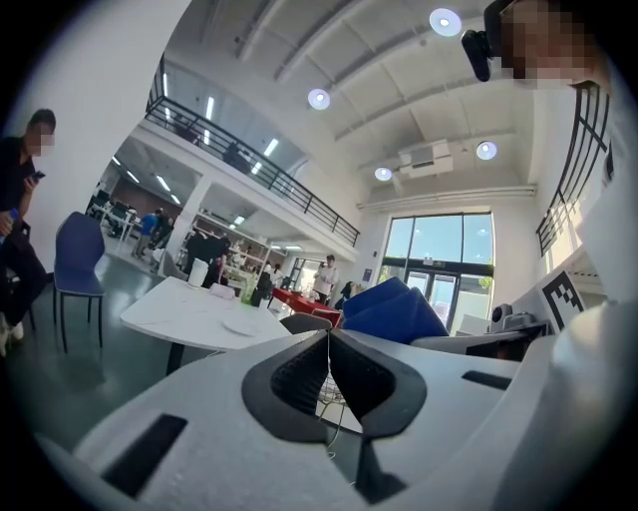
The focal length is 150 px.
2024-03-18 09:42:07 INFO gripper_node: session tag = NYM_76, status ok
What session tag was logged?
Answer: The session tag logged was NYM_76.
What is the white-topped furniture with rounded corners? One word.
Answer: Table
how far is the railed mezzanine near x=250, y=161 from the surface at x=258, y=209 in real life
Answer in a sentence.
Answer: The direct distance between the surface at x=258, y=209 and the railed mezzanine near x=250, y=161 works out to 1.51 m.
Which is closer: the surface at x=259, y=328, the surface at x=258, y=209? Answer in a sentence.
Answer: Between the surface at x=259, y=328 and the surface at x=258, y=209, the lens is nearest to the surface at x=259, y=328.
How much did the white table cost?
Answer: Can't tell from the photo
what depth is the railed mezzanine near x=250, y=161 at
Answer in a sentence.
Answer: Looking through the camera, the railed mezzanine near x=250, y=161 is about 3.73 m away.
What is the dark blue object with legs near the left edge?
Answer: A chair
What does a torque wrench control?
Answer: How tightly a fastener is turned
